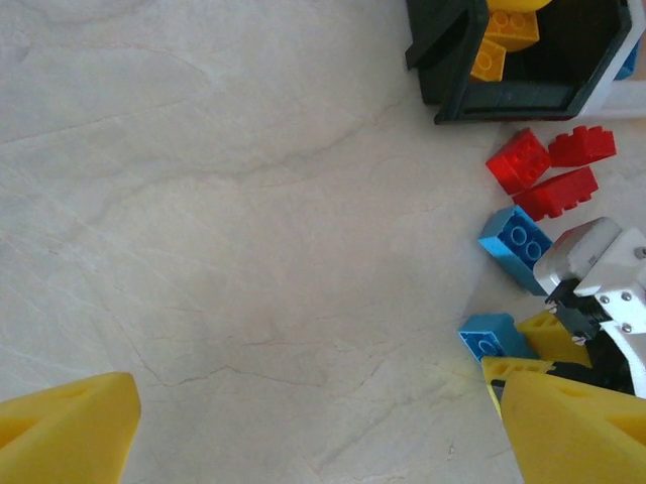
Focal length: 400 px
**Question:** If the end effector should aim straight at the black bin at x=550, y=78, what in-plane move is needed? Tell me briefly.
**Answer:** Adjust 17.8cm right and 5.5cm up.

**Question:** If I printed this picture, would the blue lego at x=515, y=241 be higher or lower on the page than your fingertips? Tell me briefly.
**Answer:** The blue lego at x=515, y=241 is higher in the picture.

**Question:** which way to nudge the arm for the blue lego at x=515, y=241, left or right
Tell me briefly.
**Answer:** Right for the blue lego at x=515, y=241.

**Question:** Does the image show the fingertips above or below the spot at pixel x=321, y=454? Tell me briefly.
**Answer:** The fingertips appear above the spot at pixel x=321, y=454 in the image.

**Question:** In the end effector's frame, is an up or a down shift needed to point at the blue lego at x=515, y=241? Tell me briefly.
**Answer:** Move down.

